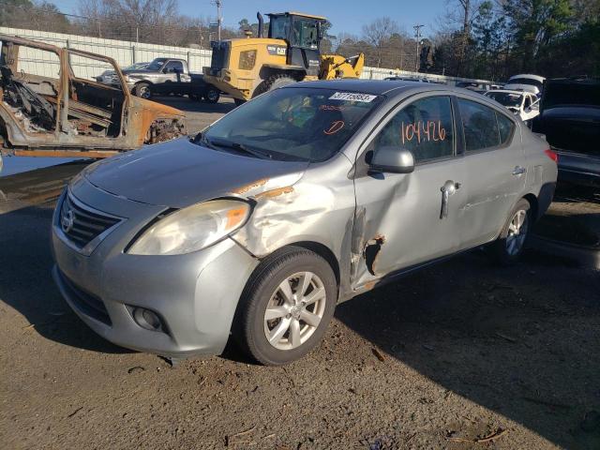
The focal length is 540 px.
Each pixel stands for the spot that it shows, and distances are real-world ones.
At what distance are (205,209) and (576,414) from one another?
231 centimetres

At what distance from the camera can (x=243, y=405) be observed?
9.57ft

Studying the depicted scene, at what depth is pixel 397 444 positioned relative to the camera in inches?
105

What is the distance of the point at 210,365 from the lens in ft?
10.7

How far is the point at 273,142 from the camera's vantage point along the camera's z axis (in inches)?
151

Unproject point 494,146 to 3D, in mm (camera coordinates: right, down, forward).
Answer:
(1679, -676, 4688)

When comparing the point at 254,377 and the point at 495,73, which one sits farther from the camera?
the point at 495,73

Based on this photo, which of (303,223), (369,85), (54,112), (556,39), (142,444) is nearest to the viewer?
(142,444)

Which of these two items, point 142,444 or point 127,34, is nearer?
point 142,444

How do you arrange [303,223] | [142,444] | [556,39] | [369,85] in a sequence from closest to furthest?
[142,444] < [303,223] < [369,85] < [556,39]

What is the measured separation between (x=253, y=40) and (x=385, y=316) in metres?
16.5

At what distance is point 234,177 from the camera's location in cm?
319

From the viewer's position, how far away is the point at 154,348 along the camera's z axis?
9.41 feet

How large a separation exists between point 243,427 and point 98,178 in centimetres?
178

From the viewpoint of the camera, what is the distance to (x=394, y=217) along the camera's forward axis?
3.67 meters

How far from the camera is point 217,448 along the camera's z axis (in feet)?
8.47

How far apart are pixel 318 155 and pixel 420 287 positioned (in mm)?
1739

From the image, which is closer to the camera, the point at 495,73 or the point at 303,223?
the point at 303,223

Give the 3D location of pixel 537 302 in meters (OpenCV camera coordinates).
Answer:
(1.96, 0.64, 4.47)

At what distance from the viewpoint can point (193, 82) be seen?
24.6 meters

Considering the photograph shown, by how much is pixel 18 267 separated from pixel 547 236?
212 inches

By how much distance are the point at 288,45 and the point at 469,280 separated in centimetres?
1611

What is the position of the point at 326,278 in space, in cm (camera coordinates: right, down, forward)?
(16, 33, 332)
